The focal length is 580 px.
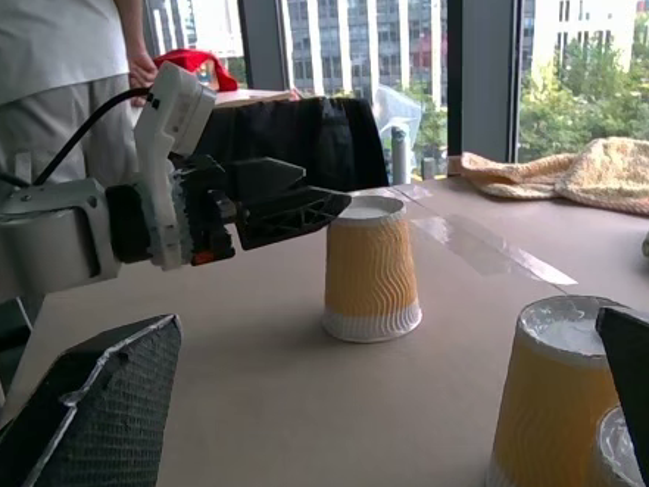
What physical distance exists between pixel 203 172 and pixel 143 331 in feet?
0.848

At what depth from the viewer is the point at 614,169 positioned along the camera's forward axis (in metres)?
0.644

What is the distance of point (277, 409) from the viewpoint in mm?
333

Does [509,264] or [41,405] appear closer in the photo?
[41,405]

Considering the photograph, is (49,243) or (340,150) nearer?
(49,243)

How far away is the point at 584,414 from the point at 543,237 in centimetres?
35.4

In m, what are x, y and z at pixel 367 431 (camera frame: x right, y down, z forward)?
(0.023, 0.101, 0.309)

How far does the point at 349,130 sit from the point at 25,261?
837mm

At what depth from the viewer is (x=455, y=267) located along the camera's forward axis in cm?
49.9

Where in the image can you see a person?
(36,15)

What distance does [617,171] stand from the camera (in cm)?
64.3

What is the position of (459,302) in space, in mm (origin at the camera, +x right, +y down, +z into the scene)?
(101, 44, 437)

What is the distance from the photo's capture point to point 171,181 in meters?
0.330

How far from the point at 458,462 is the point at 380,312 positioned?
0.127m

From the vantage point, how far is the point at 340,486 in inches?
10.76

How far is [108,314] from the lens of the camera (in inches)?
18.47

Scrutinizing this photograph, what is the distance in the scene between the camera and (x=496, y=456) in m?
0.250

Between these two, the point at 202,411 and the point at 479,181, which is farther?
the point at 479,181
